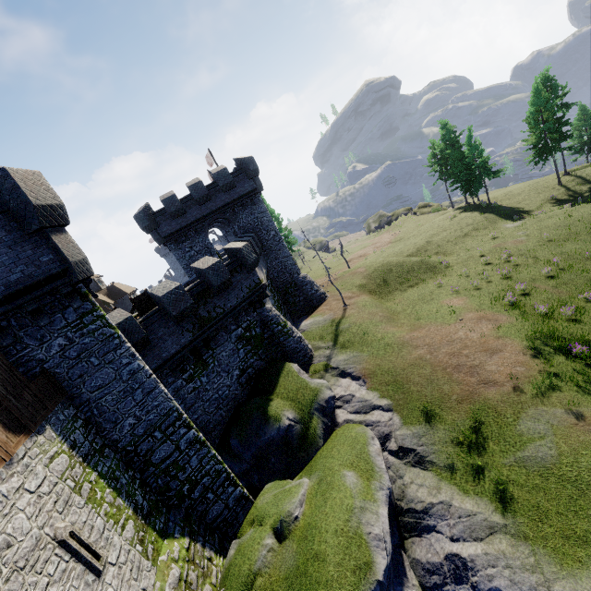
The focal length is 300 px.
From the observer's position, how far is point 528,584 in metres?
8.17

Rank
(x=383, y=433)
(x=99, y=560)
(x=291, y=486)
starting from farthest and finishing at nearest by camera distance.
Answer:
1. (x=383, y=433)
2. (x=291, y=486)
3. (x=99, y=560)

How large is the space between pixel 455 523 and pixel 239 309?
49.5 feet

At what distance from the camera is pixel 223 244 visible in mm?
70688

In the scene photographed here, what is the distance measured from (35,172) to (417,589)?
19.0m

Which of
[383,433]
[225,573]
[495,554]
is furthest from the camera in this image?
[383,433]

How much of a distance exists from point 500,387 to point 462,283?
13.1 m

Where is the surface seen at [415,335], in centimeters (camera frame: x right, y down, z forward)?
(801, 269, 1978)

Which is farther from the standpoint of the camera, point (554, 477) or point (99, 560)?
point (554, 477)

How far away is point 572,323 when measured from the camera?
16234 millimetres

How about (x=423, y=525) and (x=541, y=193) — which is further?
(x=541, y=193)

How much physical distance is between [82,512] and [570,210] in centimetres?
4075

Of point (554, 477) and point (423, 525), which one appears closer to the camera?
point (554, 477)

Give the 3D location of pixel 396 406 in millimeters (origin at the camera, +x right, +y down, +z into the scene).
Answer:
(5405, 5949, 15797)

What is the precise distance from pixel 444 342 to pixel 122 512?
17161 millimetres

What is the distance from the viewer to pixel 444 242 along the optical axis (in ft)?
113

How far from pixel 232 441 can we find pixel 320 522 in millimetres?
8628

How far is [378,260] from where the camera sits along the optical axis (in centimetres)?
3322

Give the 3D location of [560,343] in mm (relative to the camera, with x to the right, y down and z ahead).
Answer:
(12599, 2257, 14023)

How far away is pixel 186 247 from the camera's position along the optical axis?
2753 centimetres

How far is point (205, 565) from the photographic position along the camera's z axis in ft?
34.6

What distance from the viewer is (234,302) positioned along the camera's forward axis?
19484 millimetres

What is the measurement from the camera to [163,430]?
37.8 ft
